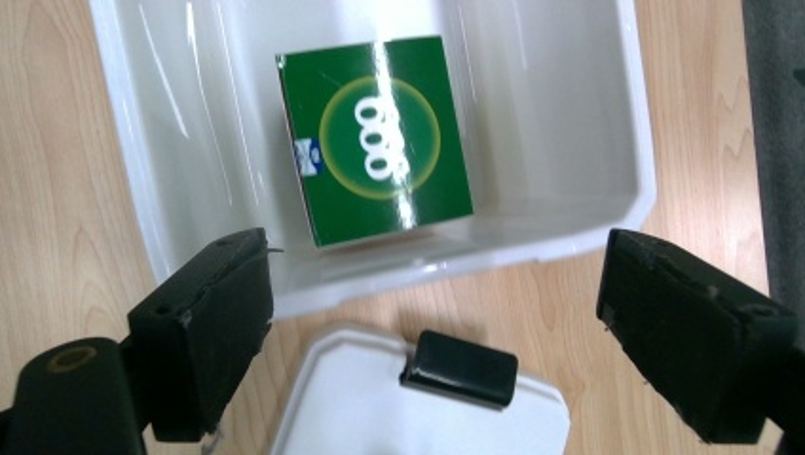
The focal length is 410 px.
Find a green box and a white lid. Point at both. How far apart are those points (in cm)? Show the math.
Green box: at (371, 110), depth ≈ 18.6 cm
White lid: at (355, 414), depth ≈ 23.9 cm
Gap in the image plane ≈ 16.2 cm
Depth gap = 23.9 - 18.6 = 5.3 cm
Straight-line distance = sqrt(gap in the image plane^2 + depth gap^2) = sqrt(16.2^2 + 5.3^2) = 17.0 cm
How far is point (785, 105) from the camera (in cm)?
107.4
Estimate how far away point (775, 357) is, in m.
0.061
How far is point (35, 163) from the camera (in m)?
0.229
